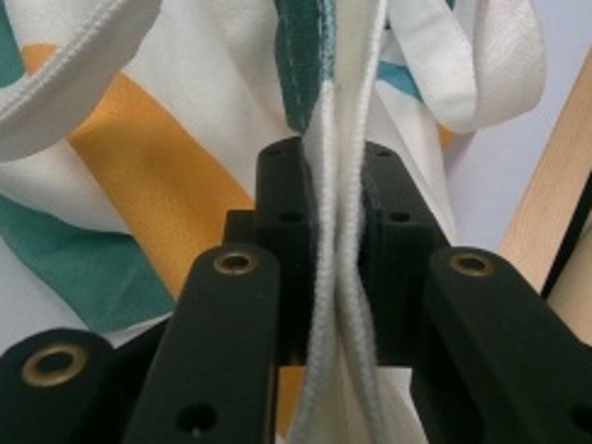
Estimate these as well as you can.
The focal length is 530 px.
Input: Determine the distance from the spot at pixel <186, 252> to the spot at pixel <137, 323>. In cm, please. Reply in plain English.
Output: The spot at pixel <186, 252> and the spot at pixel <137, 323> are 6.8 cm apart.
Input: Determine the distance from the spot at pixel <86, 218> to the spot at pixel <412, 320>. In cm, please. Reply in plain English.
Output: The spot at pixel <86, 218> and the spot at pixel <412, 320> are 11.5 cm apart.
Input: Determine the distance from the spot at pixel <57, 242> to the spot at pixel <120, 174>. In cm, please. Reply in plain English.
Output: The spot at pixel <57, 242> and the spot at pixel <120, 174> are 6.9 cm apart.
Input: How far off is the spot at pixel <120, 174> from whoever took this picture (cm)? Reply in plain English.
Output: The depth at the spot at pixel <120, 174> is 13.0 cm.
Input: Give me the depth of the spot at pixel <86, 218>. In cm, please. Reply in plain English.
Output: The image puts the spot at pixel <86, 218> at a depth of 16.4 cm.
